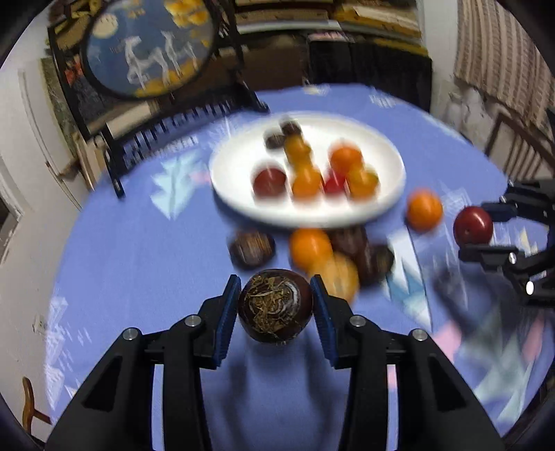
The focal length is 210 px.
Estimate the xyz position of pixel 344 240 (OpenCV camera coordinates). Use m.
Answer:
(0.063, 0.011, 0.185)

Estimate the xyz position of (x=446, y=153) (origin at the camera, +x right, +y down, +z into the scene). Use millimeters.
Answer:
(331, -143, 290)

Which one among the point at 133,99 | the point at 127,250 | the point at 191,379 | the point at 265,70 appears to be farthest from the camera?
the point at 265,70

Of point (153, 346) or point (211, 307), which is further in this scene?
point (211, 307)

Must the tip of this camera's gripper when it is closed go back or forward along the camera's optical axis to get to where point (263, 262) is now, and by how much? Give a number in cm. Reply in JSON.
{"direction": "forward", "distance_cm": 5.6}

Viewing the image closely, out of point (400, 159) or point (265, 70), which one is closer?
point (400, 159)

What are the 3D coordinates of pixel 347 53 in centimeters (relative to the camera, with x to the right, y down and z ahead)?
(82.0, -197.4, 170.3)

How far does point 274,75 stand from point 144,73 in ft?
2.970

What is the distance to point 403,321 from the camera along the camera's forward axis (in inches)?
5.66

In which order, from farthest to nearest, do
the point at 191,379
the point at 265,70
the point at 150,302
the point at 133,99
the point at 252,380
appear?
the point at 265,70 → the point at 133,99 → the point at 150,302 → the point at 252,380 → the point at 191,379

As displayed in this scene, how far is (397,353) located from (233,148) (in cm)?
31.0

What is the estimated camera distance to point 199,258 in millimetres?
211

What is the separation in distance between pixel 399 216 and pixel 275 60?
1.129 meters

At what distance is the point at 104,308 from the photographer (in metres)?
0.173

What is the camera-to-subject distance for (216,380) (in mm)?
131

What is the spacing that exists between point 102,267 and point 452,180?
0.530 meters

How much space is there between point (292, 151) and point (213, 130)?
10.18 inches

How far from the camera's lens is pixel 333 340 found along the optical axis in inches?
2.80

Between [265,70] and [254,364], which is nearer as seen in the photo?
[254,364]

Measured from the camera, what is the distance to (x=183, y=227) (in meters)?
0.242

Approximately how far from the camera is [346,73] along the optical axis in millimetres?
1917

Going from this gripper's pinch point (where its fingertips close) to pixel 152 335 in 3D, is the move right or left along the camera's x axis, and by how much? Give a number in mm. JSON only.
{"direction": "left", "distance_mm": 51}

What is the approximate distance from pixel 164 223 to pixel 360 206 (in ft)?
0.790

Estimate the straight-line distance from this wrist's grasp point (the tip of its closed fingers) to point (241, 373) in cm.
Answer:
8.1

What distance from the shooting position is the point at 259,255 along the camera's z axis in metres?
0.185

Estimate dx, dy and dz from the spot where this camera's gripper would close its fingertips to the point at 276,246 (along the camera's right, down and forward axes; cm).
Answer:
(0.3, -1.6, 8.0)

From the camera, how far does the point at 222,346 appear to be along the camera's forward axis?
0.237ft
